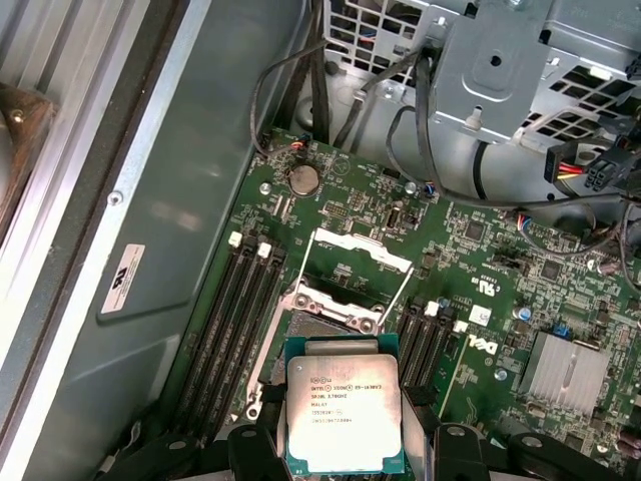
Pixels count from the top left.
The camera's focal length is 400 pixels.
Input: Camera-to-surface at (586, 282) range? Tell me briefly.
Output: Close to 0.270 meters.
Input: what is distance of the cpu at (343, 411) to the camera
Tell me briefly.
Output: Approximately 0.144 meters.
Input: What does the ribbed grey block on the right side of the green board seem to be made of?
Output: It seems to be made of metal.
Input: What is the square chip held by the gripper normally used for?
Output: It is normally used to process instructions and run programs in a computer.
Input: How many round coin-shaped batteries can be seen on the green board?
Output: There is one coin-shaped battery on the board.
Input: camera to the surface at (214, 172) longer than camera to the surface at (286, 113)? Return a boolean.
Output: False
